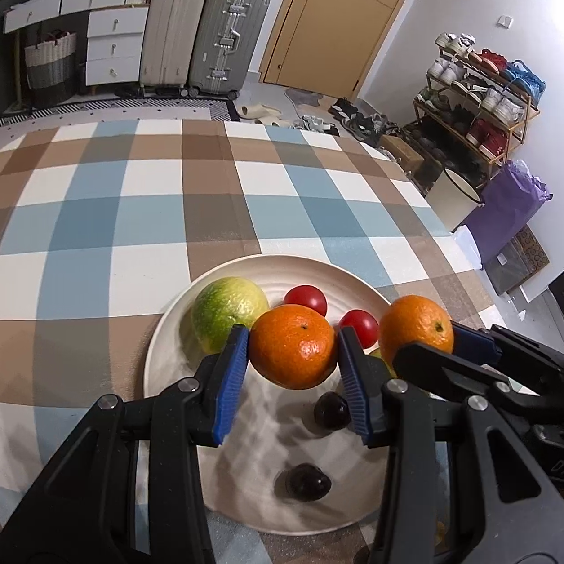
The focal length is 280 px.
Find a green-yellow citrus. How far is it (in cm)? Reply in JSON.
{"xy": [229, 307], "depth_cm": 14.7}
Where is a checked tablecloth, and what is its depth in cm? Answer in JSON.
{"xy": [122, 205], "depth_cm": 22.2}
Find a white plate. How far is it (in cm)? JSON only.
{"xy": [165, 353], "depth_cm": 14.6}
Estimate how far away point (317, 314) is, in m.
0.13
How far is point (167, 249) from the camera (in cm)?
21.2
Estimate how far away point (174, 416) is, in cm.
6.3
